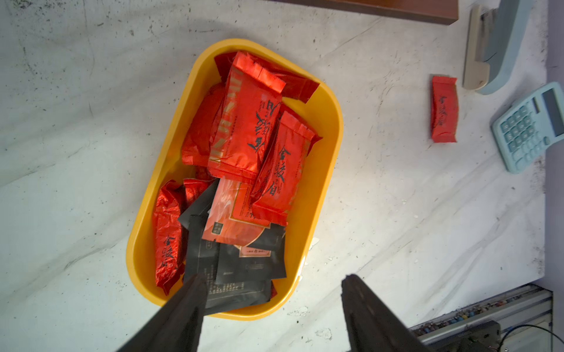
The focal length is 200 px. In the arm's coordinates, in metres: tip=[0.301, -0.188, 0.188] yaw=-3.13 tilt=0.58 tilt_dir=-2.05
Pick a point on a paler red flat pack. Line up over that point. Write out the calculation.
Paler red flat pack: pixel (232, 213)
Going straight down, the gripper lands at: (245, 231)
Offset right in the picture ≈ -0.014 m
Offset up in the picture ≈ 0.018 m
Picture right, in the arm's axes = (cos(yaw), sin(yaw)) = (cos(-3.13), sin(-3.13)) = (-1.000, -0.012)
Picture up, in the arm's axes = (-sin(yaw), cos(yaw)) = (0.012, -1.000)
Move = offset right × picture right + offset up × picture up = -0.014 × (-1.000, -0.012) + 0.018 × (0.012, -1.000) = (0.014, -0.018) m
Goal = tip + move = (0.301, -0.188) + (0.014, -0.018) = (0.315, -0.206) m
Distance to move = √(0.014² + (-0.018)²) = 0.023 m
Lined up to begin with (within 0.02 m)? 0.023 ≥ 0.02, so no
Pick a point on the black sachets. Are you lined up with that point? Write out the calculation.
Black sachets: pixel (244, 267)
Going straight down, the gripper lands at: (245, 231)
Offset right in the picture ≈ -0.001 m
Offset up in the picture ≈ -0.033 m
Picture right, in the arm's axes = (cos(yaw), sin(yaw)) = (cos(-3.13), sin(-3.13)) = (-1.000, -0.012)
Picture up, in the arm's axes = (-sin(yaw), cos(yaw)) = (0.012, -1.000)
Move = offset right × picture right + offset up × picture up = -0.001 × (-1.000, -0.012) + (-0.033) × (0.012, -1.000) = (0.001, 0.033) m
Goal = tip + move = (0.301, -0.188) + (0.001, 0.033) = (0.302, -0.155) m
Distance to move = √(0.001² + 0.033²) = 0.033 m
Lined up (within 0.02 m)? 0.033 ≥ 0.02, so no
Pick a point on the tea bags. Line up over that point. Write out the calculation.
Tea bags: pixel (253, 128)
Going straight down, the gripper lands at: (245, 231)
Offset right in the picture ≈ 0.004 m
Offset up in the picture ≈ 0.094 m
Picture right, in the arm's axes = (cos(yaw), sin(yaw)) = (cos(-3.13), sin(-3.13)) = (-1.000, -0.012)
Picture up, in the arm's axes = (-sin(yaw), cos(yaw)) = (0.012, -1.000)
Move = offset right × picture right + offset up × picture up = 0.004 × (-1.000, -0.012) + 0.094 × (0.012, -1.000) = (-0.003, -0.094) m
Goal = tip + move = (0.301, -0.188) + (-0.003, -0.094) = (0.298, -0.282) m
Distance to move = √((-0.003)² + (-0.094)²) = 0.094 m
Lined up to begin with (within 0.02 m)? 0.094 ≥ 0.02, so no
